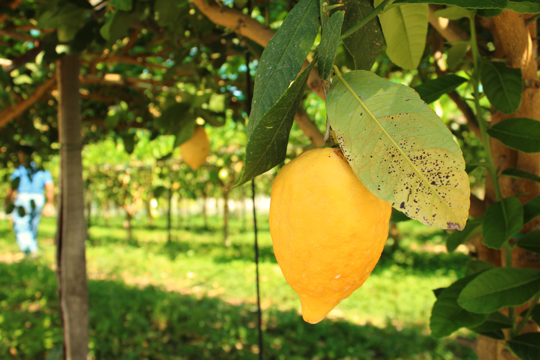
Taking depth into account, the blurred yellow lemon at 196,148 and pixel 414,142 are 654 mm apart.
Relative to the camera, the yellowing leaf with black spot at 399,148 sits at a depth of 321 mm.
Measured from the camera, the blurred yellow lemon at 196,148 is 925 mm away.
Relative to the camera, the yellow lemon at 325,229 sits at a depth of 349 mm.
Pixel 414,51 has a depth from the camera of 458 mm.
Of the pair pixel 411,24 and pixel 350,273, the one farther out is pixel 411,24.
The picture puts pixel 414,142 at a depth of 319 mm.
